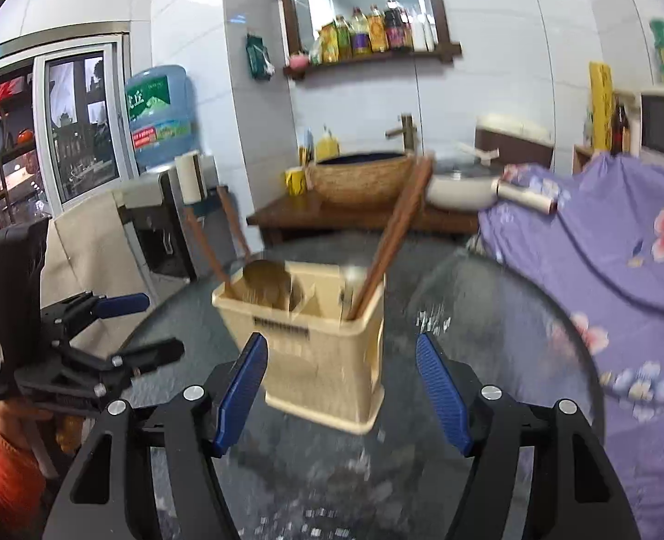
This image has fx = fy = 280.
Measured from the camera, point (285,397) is 29 centimeters away.
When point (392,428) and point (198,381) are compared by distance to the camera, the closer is point (392,428).
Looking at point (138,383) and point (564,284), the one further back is point (564,284).
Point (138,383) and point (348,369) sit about 37 centimeters from each other.
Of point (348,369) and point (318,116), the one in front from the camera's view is point (348,369).
